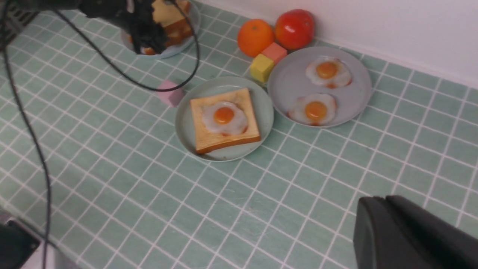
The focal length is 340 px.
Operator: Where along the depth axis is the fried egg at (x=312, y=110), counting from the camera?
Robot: Approximately 622 millimeters.
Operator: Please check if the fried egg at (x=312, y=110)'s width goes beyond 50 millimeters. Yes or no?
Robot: yes
